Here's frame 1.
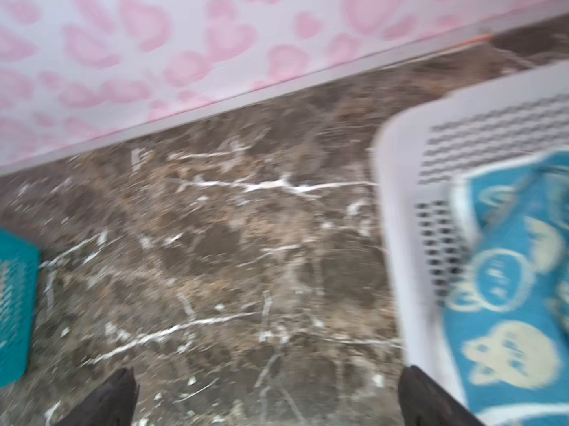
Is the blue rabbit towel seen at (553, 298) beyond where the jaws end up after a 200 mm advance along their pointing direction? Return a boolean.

false

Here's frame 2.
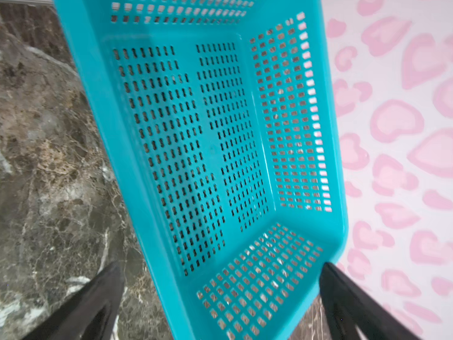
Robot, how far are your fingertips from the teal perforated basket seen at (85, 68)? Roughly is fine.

around 114 mm

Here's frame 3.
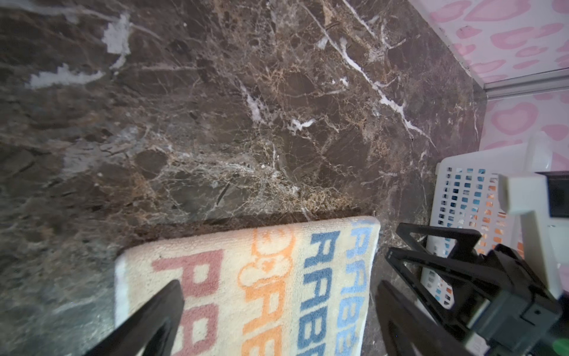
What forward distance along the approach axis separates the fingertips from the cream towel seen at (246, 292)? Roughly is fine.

around 43 mm

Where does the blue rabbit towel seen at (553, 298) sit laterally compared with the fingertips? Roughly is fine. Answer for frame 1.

right 241 mm

